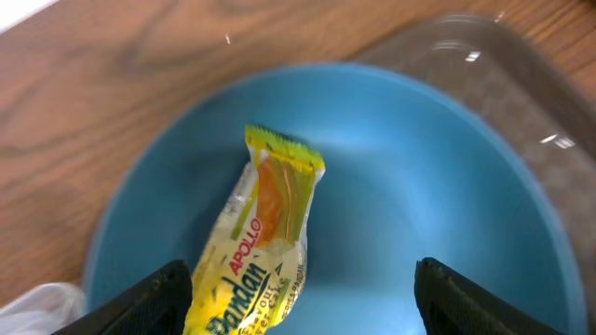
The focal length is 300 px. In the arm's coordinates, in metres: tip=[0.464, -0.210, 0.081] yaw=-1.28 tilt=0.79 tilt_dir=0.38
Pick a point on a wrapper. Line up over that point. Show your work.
Wrapper: at (265, 243)
Spot straight below the gripper: (308, 273)
Error right in the picture ≈ -0.022 m
Error up in the picture ≈ 0.015 m
Picture right, in the arm's axes = (cos(yaw), sin(yaw)) = (cos(-1.28), sin(-1.28)) = (0.287, -0.958)
Picture up, in the arm's axes = (-sin(yaw), cos(yaw)) = (0.958, 0.287)
Move = error right × picture right + error up × picture up = -0.022 × (0.287, -0.958) + 0.015 × (0.958, 0.287) = (0.008, 0.025) m
New position = tip + move = (0.464, -0.210) + (0.008, 0.025) = (0.472, -0.185) m
Distance to move = √(0.008² + 0.025²) = 0.026 m
Lined up to begin with (within 0.02 m)? 0.026 ≥ 0.02, so no
